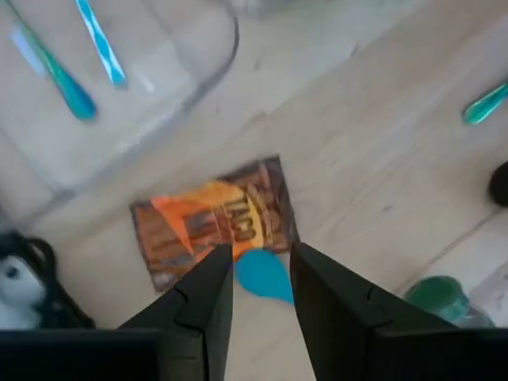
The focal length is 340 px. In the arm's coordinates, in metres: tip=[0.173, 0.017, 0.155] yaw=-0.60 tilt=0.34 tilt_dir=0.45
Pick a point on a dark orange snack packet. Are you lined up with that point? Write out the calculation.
Dark orange snack packet: at (235, 212)
Where the gripper would land: (208, 209)
Error right in the picture ≈ 0.020 m
Error up in the picture ≈ -0.003 m
Picture right, in the arm's axes = (cos(yaw), sin(yaw)) = (cos(-0.60), sin(-0.60)) = (0.825, -0.565)
Picture up, in the arm's axes = (-sin(yaw), cos(yaw)) = (0.565, 0.825)
Move = error right × picture right + error up × picture up = 0.020 × (0.825, -0.565) + (-0.003) × (0.565, 0.825) = (0.015, -0.014) m
New position = tip + move = (0.173, 0.017) + (0.015, -0.014) = (0.188, 0.003) m
Length of the move = √(0.015² + (-0.014)²) = 0.021 m
Lined up (within 0.02 m)? 0.021 ≥ 0.02, so no
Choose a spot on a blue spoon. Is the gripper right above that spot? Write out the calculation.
Blue spoon: at (260, 273)
Where the gripper would land: (208, 209)
Error right in the picture ≈ 0.042 m
Error up in the picture ≈ -0.052 m
Picture right, in the arm's axes = (cos(yaw), sin(yaw)) = (cos(-0.60), sin(-0.60)) = (0.825, -0.565)
Picture up, in the arm's axes = (-sin(yaw), cos(yaw)) = (0.565, 0.825)
Move = error right × picture right + error up × picture up = 0.042 × (0.825, -0.565) + (-0.052) × (0.565, 0.825) = (0.005, -0.067) m
New position = tip + move = (0.173, 0.017) + (0.005, -0.067) = (0.178, -0.050) m
Length of the move = √(0.005² + (-0.067)²) = 0.067 m
Lined up (within 0.02 m)? 0.067 ≥ 0.02, so no
